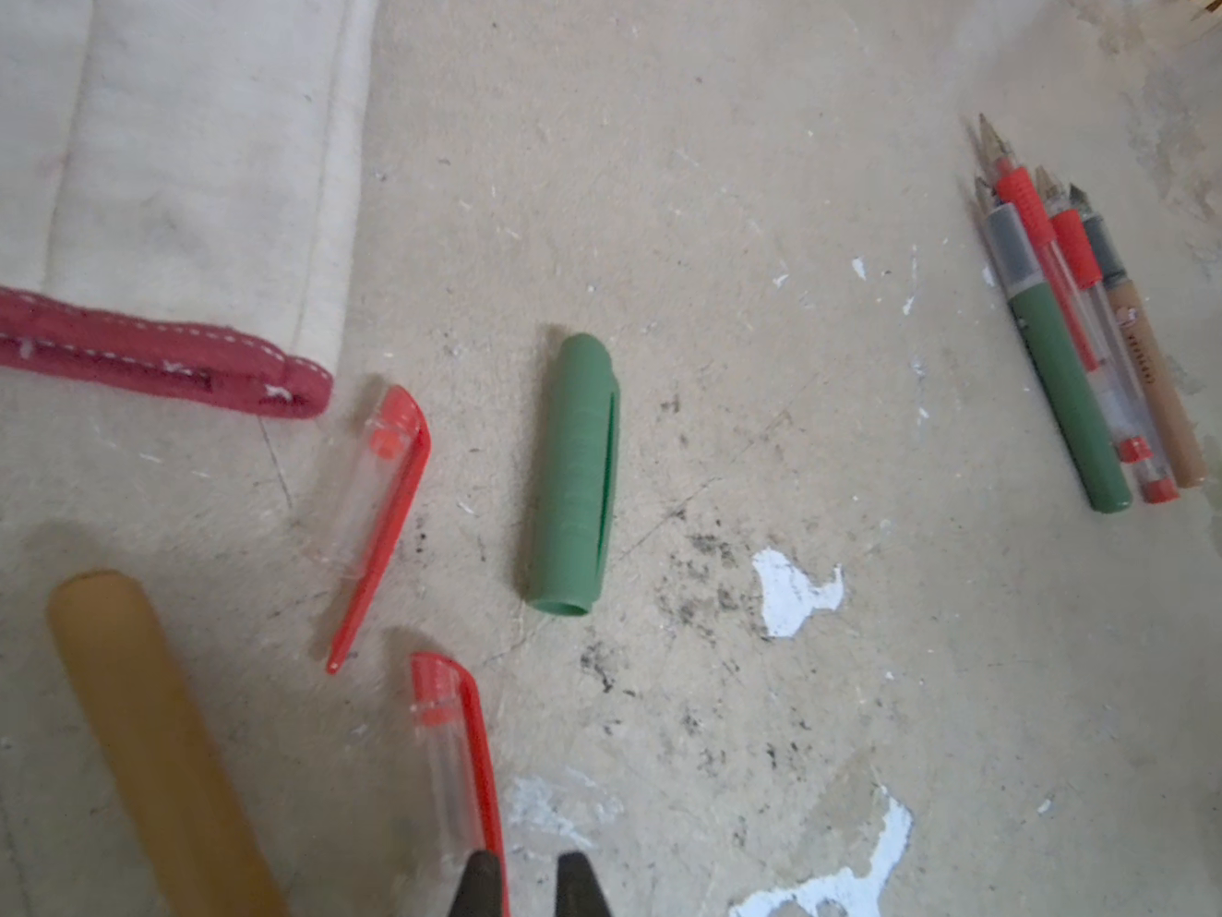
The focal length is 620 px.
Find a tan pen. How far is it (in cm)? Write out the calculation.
Pixel: (1185, 456)
Edges: (1085, 194), (1196, 486)
Apparent span = √((1196 - 1085)² + (486 - 194)²) = 312 px
Actual span ≈ 11.9 cm
Depth = focal length × actual span / apparent span = 620 × 11.9 / 312 = 23.6 cm
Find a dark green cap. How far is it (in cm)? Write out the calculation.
Pixel: (575, 487)
Edges: (540, 471), (612, 478)
Apparent span = √((612 - 540)² + (478 - 471)²) = 72 px
Actual span ≈ 1.5 cm
Depth = focal length × actual span / apparent span = 620 × 1.5 / 72 = 12.9 cm
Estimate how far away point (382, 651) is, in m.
0.115
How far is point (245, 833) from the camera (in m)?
0.090
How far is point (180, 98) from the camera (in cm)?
11.1
